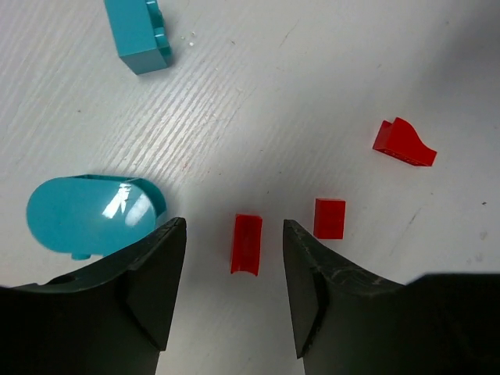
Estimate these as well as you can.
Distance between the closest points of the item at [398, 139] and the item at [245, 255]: 81 millimeters
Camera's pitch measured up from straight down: 8°
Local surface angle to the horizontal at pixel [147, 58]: 89°
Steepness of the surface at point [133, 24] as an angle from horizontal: 1°
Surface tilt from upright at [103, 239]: 89°
